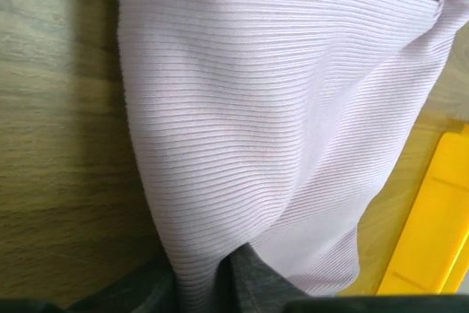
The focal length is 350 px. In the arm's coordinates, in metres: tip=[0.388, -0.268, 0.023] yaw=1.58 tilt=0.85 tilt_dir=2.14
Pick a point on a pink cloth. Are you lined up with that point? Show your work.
Pink cloth: pixel (276, 91)
Going straight down, the gripper lands at: (196, 230)
Offset right in the picture ≈ 0.014 m
Offset up in the picture ≈ 0.062 m
Picture right, in the arm's axes = (cos(yaw), sin(yaw)) = (cos(1.58), sin(1.58)) = (-0.009, 1.000)
Picture up, in the arm's axes = (-sin(yaw), cos(yaw)) = (-1.000, -0.009)
Move = offset right × picture right + offset up × picture up = 0.014 × (-0.009, 1.000) + 0.062 × (-1.000, -0.009) = (-0.062, 0.013) m
Target = tip + move = (0.388, -0.268) + (-0.062, 0.013) = (0.326, -0.255) m
Length of the move = √((-0.062)² + 0.013²) = 0.063 m
Lined up (within 0.02 m)? 0.063 ≥ 0.02, so no
